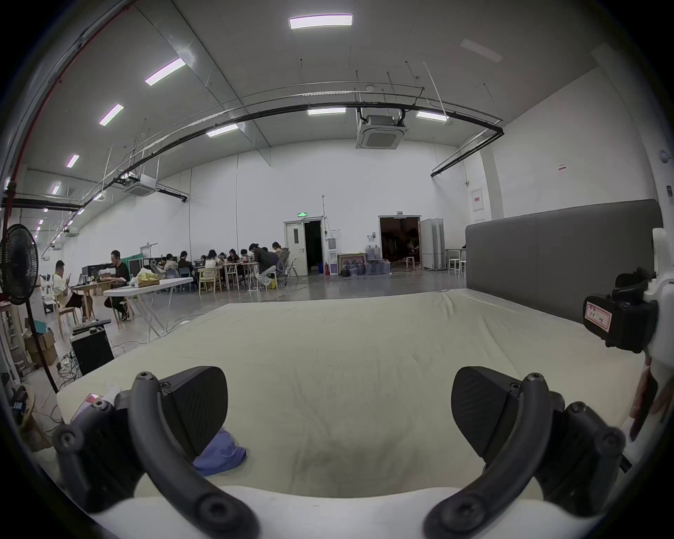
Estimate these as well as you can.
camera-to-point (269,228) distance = 700 centimeters
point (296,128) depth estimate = 571 centimeters
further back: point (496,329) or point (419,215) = Point (419,215)
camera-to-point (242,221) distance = 692 centimeters
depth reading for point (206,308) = 327 centimeters
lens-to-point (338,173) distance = 686 centimeters
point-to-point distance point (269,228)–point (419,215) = 567 centimeters
